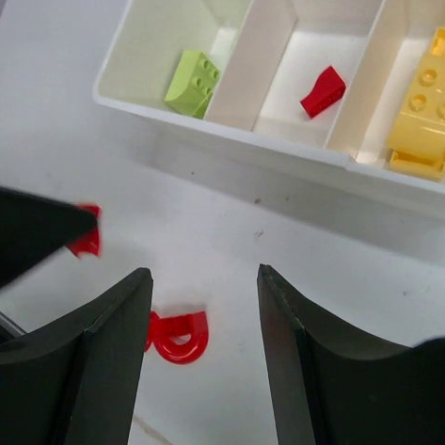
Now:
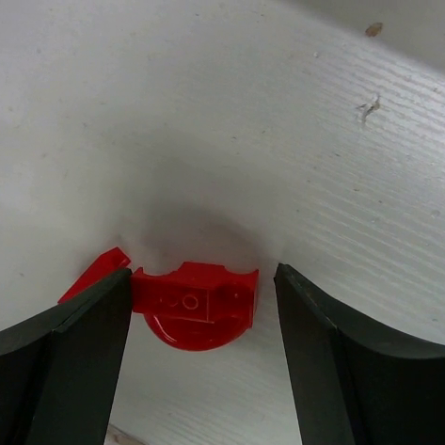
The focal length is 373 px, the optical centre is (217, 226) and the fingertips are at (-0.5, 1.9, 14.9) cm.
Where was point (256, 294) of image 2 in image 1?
[208, 323]
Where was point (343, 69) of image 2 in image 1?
[245, 217]
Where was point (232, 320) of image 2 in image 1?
[200, 338]
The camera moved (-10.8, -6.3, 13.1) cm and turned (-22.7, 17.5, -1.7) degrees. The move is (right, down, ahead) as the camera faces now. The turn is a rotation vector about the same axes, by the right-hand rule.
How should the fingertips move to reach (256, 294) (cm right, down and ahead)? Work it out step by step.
Match in image 1: (208, 323)
Lens distortion: small
Without the rotation = (208, 323) rotated by (22.7, -17.5, 1.7) degrees = (89, 171)
Shift in x = 89 - 256 = -167 px
Pixels from centre = 89 - 217 = -128 px
Depth = (focal length * move right - pixels from centre * move ahead) / shift = (373 * (-10.8) - (-128) * 13.1) / (-167) = (-4028.4 - (-1676.8)) / (-167) = -2351.6 / (-167) = 14.1 cm
Right of the camera = (x - centre x) * depth / focal length = (256 - 217) * 14.1 / 373 = 1.5 cm
Down from the camera = (y - centre y) * depth / focal length = (294 - 226) * 14.1 / 373 = 2.6 cm
From the fingertips = (right, down, depth) - fingertips = (1.5, 2.6, 14.1) - (-0.5, 1.9, 14.9) = (2.0, 0.7, -0.8) cm
Between the fingers? yes
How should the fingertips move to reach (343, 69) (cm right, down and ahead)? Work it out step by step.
Match in image 1: (245, 217)
Lens distortion: small
Without the rotation = (245, 217) rotated by (22.7, -17.5, 1.7) degrees = (128, 55)
Shift in x = 128 - 343 = -215 px
Pixels from centre = 128 - 217 = -89 px
Depth = (focal length * move right - pixels from centre * move ahead) / shift = (373 * (-10.8) - (-89) * 13.1) / (-215) = (-4028.4 - (-1165.9)) / (-215) = -2862.5 / (-215) = 13.3 cm
Right of the camera = (x - centre x) * depth / focal length = (343 - 217) * 13.3 / 373 = 4.5 cm
Down from the camera = (y - centre y) * depth / focal length = (69 - 226) * 13.3 / 373 = -5.6 cm
From the fingertips = (right, down, depth) - fingertips = (4.5, -5.6, 13.3) - (-0.5, 1.9, 14.9) = (5.0, -7.5, -1.6) cm
Between the fingers? no
